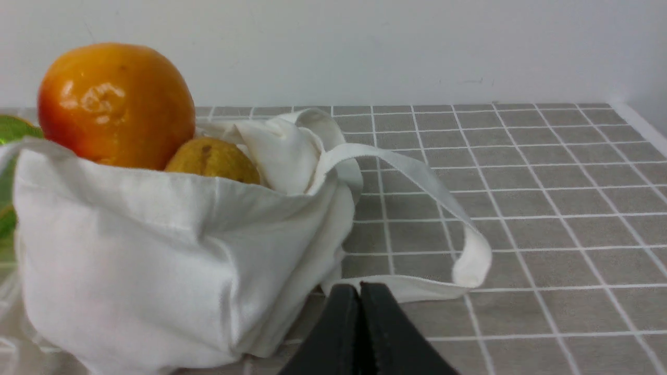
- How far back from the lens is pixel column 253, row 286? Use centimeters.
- Pixel column 253, row 286 sits about 23.9 cm away.
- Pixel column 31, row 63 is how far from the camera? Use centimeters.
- The camera is 55.3 cm from pixel column 31, row 63.
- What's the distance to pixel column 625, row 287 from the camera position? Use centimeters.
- Somewhere near 33.6 cm.
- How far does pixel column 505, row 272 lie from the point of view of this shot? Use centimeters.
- Its depth is about 35.3 cm.
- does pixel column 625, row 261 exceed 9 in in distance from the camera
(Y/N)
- Y
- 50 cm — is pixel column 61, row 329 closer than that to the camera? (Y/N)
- Y
